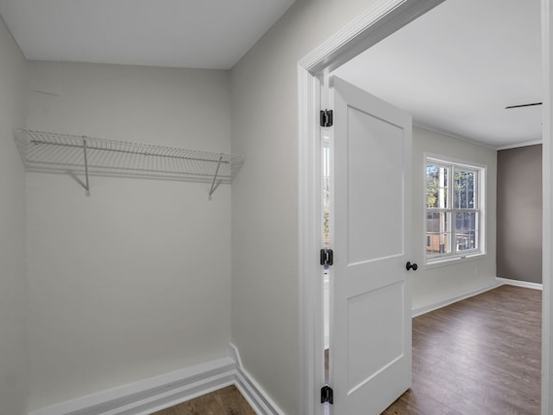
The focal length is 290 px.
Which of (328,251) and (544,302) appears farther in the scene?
(328,251)

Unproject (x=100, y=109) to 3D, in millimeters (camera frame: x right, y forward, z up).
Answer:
(-1104, 1837, 618)

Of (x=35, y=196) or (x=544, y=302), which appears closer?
(x=544, y=302)

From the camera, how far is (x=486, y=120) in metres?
3.53

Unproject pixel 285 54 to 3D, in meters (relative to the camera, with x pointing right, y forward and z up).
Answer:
(0.05, 1.58, 0.84)

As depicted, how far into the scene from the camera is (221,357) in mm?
2195

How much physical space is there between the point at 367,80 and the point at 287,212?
162 cm

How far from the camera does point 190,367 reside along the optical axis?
2.07 meters

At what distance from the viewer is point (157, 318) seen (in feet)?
6.56

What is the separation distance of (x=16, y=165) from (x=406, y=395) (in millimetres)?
2789

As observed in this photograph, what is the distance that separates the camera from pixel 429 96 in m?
2.81

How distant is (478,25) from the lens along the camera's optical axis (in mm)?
1684

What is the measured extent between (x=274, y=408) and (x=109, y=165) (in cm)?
179

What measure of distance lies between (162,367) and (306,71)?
210 centimetres

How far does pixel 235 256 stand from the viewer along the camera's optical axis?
7.15 feet

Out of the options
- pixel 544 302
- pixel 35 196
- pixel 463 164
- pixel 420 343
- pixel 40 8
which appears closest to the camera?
pixel 544 302

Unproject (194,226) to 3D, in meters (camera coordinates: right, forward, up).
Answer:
(-0.59, 2.11, -0.14)

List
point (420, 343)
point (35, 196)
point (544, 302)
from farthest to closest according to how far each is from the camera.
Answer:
point (420, 343) > point (35, 196) > point (544, 302)

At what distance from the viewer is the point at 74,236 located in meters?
1.77

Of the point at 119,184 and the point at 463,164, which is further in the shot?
the point at 463,164

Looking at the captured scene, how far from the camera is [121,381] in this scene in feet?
6.20

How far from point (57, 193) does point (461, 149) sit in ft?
16.4

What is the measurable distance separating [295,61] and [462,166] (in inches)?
164
